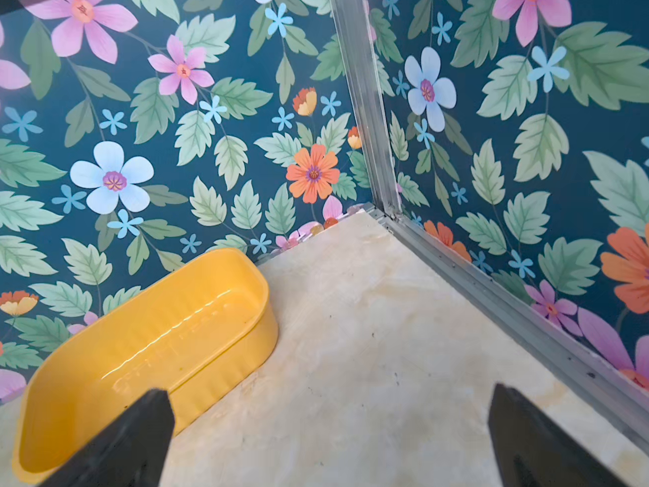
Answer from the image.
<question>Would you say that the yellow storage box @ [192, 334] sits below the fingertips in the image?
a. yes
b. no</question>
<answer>b.</answer>
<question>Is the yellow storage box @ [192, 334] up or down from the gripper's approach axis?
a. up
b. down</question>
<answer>b.</answer>
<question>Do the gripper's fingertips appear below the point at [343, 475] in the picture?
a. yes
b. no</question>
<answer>b.</answer>
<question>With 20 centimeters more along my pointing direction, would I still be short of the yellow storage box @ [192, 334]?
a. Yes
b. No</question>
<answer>a.</answer>
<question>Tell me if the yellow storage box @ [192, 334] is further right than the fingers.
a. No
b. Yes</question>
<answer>a.</answer>
